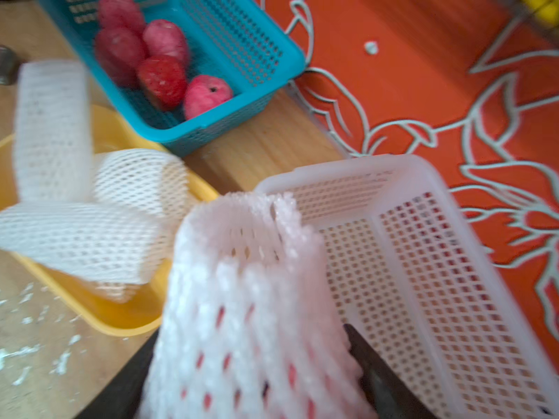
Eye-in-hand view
### closest to cam between pixel (445, 301) and pixel (486, 39)?
Pretty sure it's pixel (486, 39).

### For my depth test, please say which of pixel (16, 227) and pixel (409, 397) is the farther object.
Probably pixel (16, 227).

### Depth-wise, which is further back, pixel (186, 135) or pixel (511, 289)?
Probably pixel (511, 289).

### Estimate the distance between the camera and pixel (58, 88).
Maybe 21.3 centimetres.

### How far do you reckon pixel (186, 135) is from pixel (486, 39)?
Approximately 34.5 centimetres.

